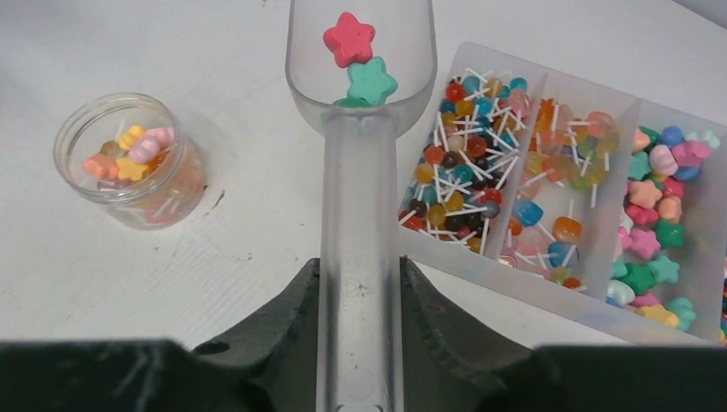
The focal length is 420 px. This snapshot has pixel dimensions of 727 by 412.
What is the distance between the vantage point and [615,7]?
1.416 ft

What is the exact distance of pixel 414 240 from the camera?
29.0 cm

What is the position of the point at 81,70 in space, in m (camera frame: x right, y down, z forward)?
(-0.264, -0.127, 0.394)

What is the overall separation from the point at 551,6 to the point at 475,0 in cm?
7.8

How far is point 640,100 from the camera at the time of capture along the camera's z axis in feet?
1.06

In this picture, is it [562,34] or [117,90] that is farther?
[562,34]

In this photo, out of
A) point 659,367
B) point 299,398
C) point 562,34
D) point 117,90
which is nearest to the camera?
point 659,367

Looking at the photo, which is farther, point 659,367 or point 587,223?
point 587,223

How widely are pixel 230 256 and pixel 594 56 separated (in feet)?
1.26

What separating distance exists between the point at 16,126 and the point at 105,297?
18.5cm

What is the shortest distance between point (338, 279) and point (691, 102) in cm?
42.6

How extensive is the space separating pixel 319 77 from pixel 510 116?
228 millimetres

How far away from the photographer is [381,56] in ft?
0.56

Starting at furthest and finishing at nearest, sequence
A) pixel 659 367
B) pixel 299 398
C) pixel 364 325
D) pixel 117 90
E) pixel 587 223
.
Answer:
1. pixel 117 90
2. pixel 587 223
3. pixel 364 325
4. pixel 299 398
5. pixel 659 367

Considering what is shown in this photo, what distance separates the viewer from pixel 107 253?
1.061ft

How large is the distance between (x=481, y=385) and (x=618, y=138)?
1.149 ft

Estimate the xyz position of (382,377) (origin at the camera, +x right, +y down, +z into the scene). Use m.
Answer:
(0.005, 0.046, 0.111)

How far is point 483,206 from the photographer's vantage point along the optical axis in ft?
1.02

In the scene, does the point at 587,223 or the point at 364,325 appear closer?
the point at 364,325

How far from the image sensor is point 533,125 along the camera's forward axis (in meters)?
0.32

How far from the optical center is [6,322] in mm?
301

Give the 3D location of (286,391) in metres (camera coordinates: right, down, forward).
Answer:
(-0.012, 0.030, 0.066)

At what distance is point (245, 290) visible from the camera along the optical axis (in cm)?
31.5
